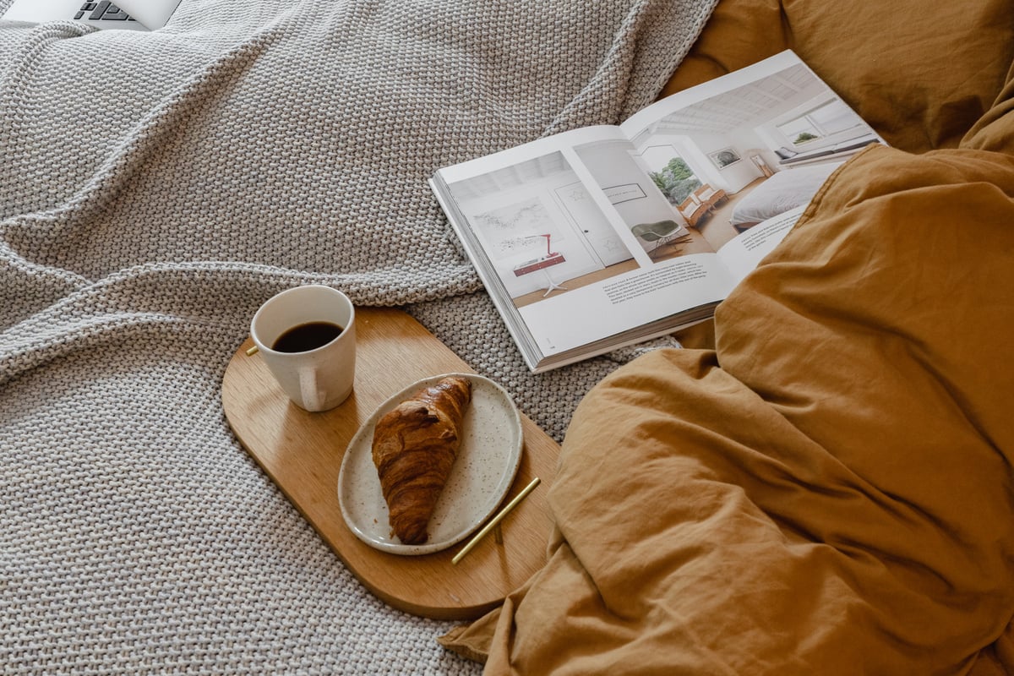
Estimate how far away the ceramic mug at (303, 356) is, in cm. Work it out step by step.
Endpoints: (311, 284), (311, 412)
Actual size: about 10.9 cm
Size in pixels = 412 - 284 = 128 px
Focal length: about 800 px
Depth = focal length * actual size / size in pixels = 800 * 10.9 / 128 = 68.1 cm
